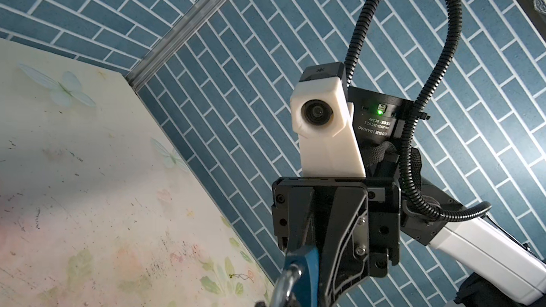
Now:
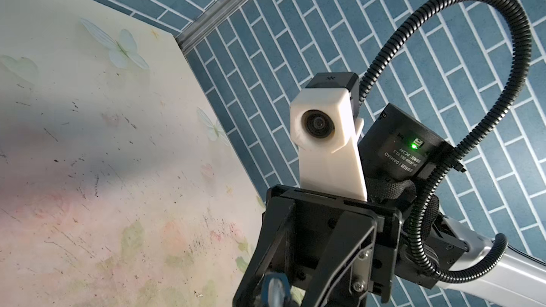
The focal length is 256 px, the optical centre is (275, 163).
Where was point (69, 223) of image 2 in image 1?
[5, 256]
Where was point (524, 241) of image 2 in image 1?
hidden
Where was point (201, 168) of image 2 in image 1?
[157, 194]
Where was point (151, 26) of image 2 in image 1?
[97, 67]
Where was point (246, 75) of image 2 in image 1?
[199, 103]
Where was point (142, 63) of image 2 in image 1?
[87, 101]
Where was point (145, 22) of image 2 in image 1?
[91, 63]
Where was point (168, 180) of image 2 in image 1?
[120, 208]
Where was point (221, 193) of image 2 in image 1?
[180, 217]
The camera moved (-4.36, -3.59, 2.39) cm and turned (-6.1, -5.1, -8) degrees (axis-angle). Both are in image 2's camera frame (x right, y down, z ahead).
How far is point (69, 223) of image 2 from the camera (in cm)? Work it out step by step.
In image 1: (5, 256)
Lens distortion: small, but non-square pixels can throw off triangulation
Depth ≈ 26.4 cm
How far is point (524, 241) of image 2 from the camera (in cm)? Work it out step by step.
In image 1: hidden, so can't triangulate
Depth ≈ 59.6 cm
